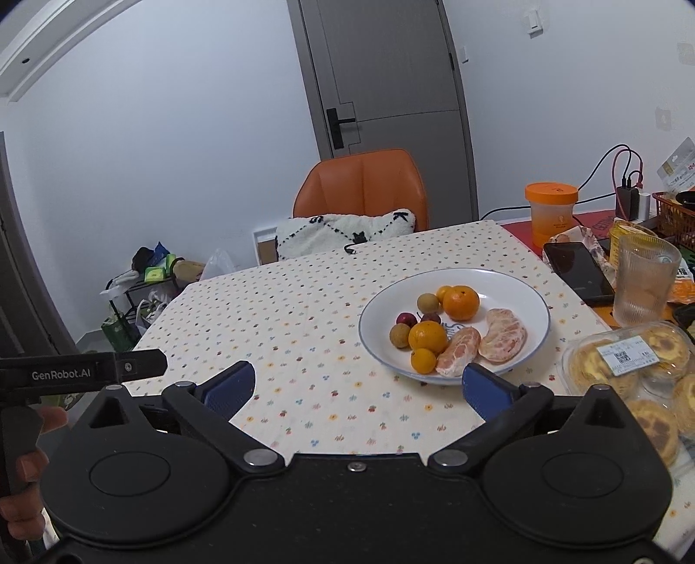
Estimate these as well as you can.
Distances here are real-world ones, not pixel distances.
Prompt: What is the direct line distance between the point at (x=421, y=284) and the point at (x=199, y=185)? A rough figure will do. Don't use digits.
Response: One hundred seventy-nine centimetres

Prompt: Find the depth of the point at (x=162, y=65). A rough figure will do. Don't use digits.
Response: One hundred thirty-seven centimetres

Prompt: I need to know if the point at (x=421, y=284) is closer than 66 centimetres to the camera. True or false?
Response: True

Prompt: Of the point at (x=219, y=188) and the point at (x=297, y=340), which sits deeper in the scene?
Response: The point at (x=219, y=188)

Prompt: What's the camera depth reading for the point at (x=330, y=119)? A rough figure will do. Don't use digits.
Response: One hundred sixty-four centimetres

